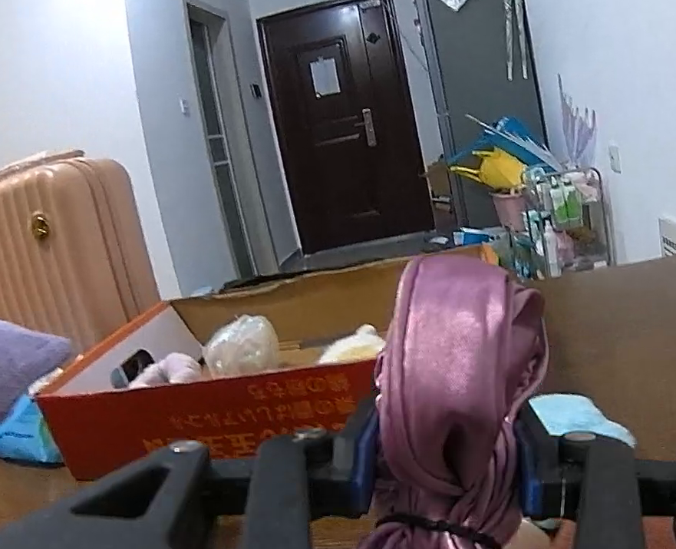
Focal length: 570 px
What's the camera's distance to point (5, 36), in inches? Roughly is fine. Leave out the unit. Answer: 106
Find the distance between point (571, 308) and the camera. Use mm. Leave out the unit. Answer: 487
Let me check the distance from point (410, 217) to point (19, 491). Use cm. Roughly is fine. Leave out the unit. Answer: 459
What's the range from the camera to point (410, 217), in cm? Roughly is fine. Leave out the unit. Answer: 484
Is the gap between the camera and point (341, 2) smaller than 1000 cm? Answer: Yes.
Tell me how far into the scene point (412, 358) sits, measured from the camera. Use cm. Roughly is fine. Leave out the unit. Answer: 10
